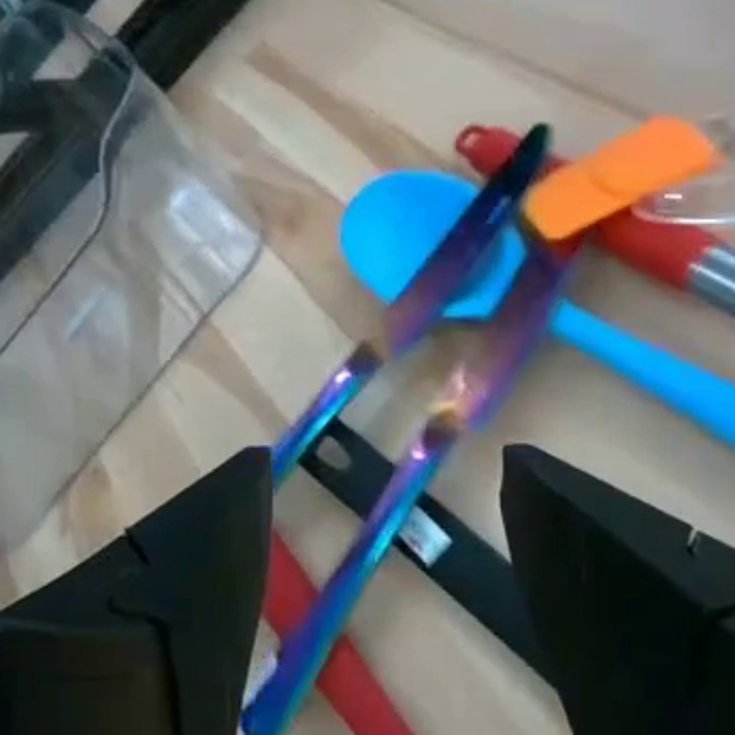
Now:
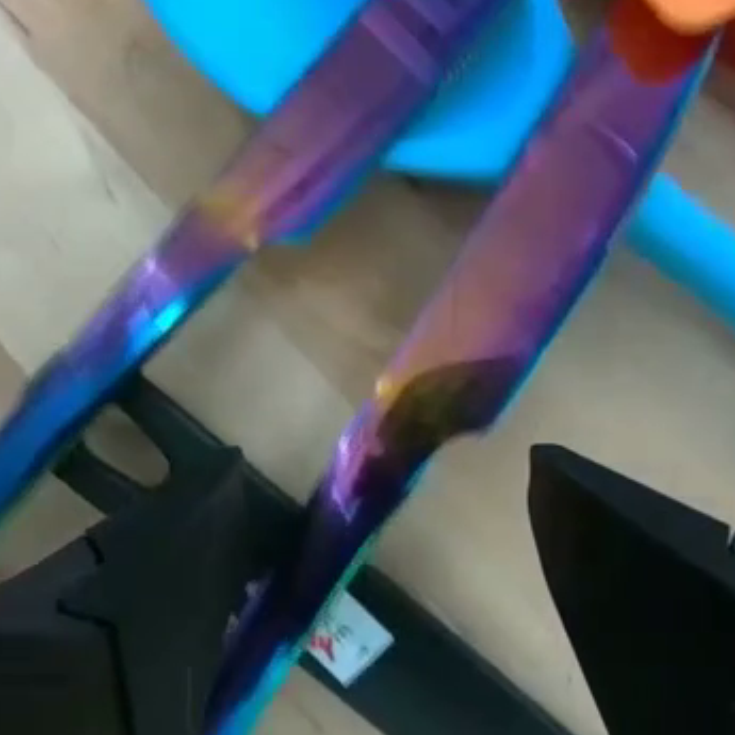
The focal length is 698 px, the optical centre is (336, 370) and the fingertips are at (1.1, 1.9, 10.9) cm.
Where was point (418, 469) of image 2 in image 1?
[447, 452]
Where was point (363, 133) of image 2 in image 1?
[433, 302]
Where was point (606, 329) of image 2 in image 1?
[560, 383]
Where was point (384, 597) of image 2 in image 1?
[441, 515]
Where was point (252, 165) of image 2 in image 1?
[386, 322]
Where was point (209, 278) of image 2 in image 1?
[367, 374]
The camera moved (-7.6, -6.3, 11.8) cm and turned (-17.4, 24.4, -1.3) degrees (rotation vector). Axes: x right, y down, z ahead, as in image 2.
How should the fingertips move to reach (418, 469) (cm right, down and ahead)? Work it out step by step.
Same point in image 1: (447, 452)
Lens distortion: small
Corrected for the turn = (447, 452) rotated by (17.4, -24.4, 1.3) degrees = (142, 233)
Parallax in x = 142 - 418 = -276 px
Pixels from centre = 142 - 336 = -194 px
Depth = (focal length * move right - pixels from centre * move ahead) / parallax = (698 * (-7.6) - (-194) * 11.8) / (-276) = (-5304.8 - (-2289.2)) / (-276) = -3015.6 / (-276) = 10.9 cm
Right of the camera = (x - centre x) * depth / focal length = (418 - 336) * 10.9 / 698 = 1.3 cm
Down from the camera = (y - centre y) * depth / focal length = (469 - 370) * 10.9 / 698 = 1.5 cm
From the fingertips = (right, down, depth) - fingertips = (1.3, 1.5, 10.9) - (1.1, 1.9, 10.9) = (0.2, -0.4, 0.0) cm
Would closing now pinch that exact spot? yes
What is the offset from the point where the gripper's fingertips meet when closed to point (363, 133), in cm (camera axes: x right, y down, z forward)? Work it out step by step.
Same point in image 1: (433, 302)
Lens distortion: small
Corrected for the turn = (433, 302) rotated by (17.4, -24.4, 1.3) degrees = (127, 63)
Parallax in x = 127 - 363 = -236 px
Pixels from centre = 127 - 336 = -209 px
Depth = (focal length * move right - pixels from centre * move ahead) / parallax = (698 * (-7.6) - (-209) * 11.8) / (-236) = (-5304.8 - (-2466.2)) / (-236) = -2838.6 / (-236) = 12.0 cm
Right of the camera = (x - centre x) * depth / focal length = (363 - 336) * 12.0 / 698 = 0.5 cm
Down from the camera = (y - centre y) * depth / focal length = (133 - 370) * 12.0 / 698 = -4.1 cm
From the fingertips = (right, down, depth) - fingertips = (0.5, -4.1, 12.0) - (1.1, 1.9, 10.9) = (-0.6, -6.0, 1.1) cm
Would closing now pinch that exact spot? no
